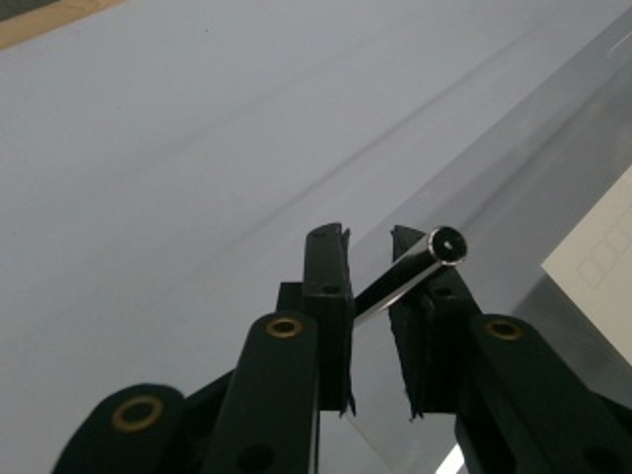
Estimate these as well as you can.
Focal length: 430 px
Depth of pixel 81,236 from the viewer, in centimeters?
The image puts pixel 81,236 at a depth of 21.8 centimetres.
farther from camera: the pale blue-grey table near 101,178 or pixel 536,397?
Between the pale blue-grey table near 101,178 and pixel 536,397, the object deeper in the scene is the pale blue-grey table near 101,178.
What's the straight distance from pixel 534,32 over to the pale blue-grey table near 101,178, in centimeters?
A straight line from pixel 534,32 to the pale blue-grey table near 101,178 would be 32.0 centimetres long.
Which one is closer to the lens, pixel 162,326 or pixel 401,79, in this image?
Measured from the camera, the closer of pixel 162,326 and pixel 401,79 is pixel 162,326.
